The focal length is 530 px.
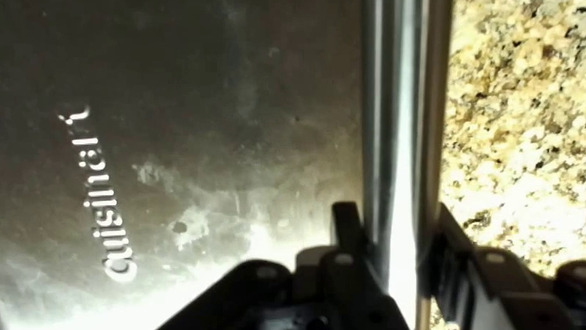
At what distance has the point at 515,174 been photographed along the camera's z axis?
45.1 cm

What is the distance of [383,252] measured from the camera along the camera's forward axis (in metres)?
0.139

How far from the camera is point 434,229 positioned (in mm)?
139

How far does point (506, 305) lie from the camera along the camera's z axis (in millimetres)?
100

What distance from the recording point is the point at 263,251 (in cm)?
22.3

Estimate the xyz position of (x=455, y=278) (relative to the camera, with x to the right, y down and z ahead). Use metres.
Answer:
(0.042, 0.029, 0.135)

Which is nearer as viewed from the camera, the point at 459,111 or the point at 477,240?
the point at 459,111

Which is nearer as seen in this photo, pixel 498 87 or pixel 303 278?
pixel 303 278

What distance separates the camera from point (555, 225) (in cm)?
48.0

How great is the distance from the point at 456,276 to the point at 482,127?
1.041 feet

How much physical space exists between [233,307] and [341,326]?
0.023 m

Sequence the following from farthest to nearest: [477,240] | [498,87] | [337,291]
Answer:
[477,240] → [498,87] → [337,291]

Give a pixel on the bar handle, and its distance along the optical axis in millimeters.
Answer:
(406,114), 123 millimeters

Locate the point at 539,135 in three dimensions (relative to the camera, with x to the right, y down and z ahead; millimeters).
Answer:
(202, -24, 437)

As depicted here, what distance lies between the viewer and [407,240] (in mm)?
136

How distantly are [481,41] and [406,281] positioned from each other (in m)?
0.303

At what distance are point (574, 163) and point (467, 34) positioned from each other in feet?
0.523

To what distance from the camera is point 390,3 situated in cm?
11.4
